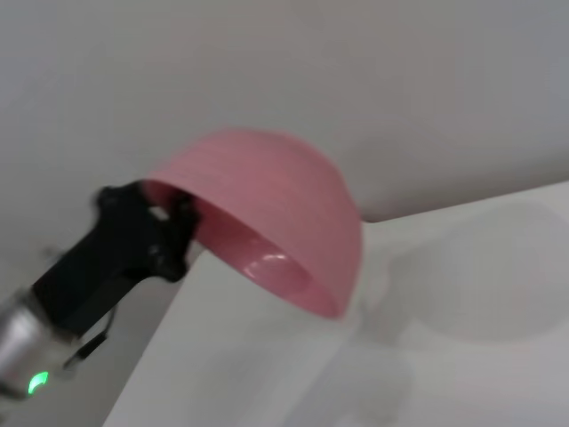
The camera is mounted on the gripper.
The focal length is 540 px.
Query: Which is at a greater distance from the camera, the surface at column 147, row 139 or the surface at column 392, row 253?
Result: the surface at column 147, row 139
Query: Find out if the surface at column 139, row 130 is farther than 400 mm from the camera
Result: yep
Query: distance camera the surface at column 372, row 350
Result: 471 mm
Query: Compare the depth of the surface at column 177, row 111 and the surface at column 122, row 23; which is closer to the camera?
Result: the surface at column 122, row 23
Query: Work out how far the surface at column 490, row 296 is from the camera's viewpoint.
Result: 416 mm
